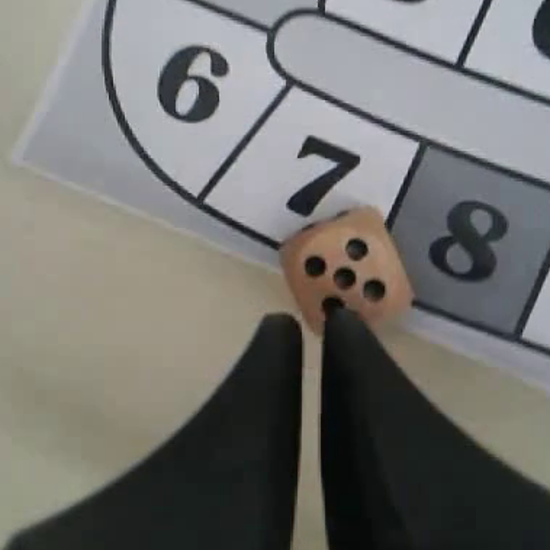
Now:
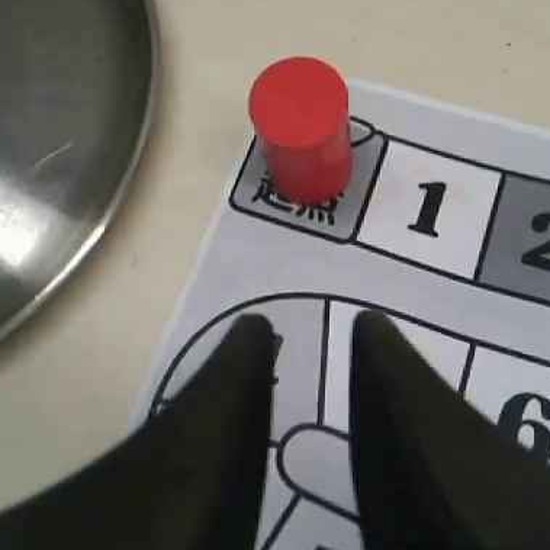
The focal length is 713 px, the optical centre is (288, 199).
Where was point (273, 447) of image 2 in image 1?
[264, 34]
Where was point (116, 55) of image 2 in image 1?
out of view
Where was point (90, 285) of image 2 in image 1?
out of view
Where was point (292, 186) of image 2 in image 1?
out of view
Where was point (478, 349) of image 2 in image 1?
out of view
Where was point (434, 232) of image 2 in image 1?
out of view
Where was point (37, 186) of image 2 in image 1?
out of view
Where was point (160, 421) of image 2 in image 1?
on the gripper
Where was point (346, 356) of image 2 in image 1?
out of view
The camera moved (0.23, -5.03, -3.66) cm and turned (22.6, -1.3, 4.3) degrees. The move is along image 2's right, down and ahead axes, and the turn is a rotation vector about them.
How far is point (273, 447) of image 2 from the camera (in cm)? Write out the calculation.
Match in image 1: (264, 34)
Lens distortion: small
With the camera's turn undone = (264, 34) rotated by (-22.6, 1.3, -4.3) degrees = (279, 321)
Disparity in y = 321 − 447 = -126 px
Pixels from centre = 321 − 199 = 122 px
Depth = (focal length × move down − pixels from centre × move ahead) ÷ disparity = (713 × (-5.03) − 122 × (-3.66)) ÷ (-126) = (-3586.39 − (-446.52)) ÷ (-126) = -3139.87 ÷ (-126) = 24.9 cm
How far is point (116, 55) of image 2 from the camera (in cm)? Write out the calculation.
Match in image 1: out of view, so can't triangulate
Estimated depth ≈ 30.8 cm
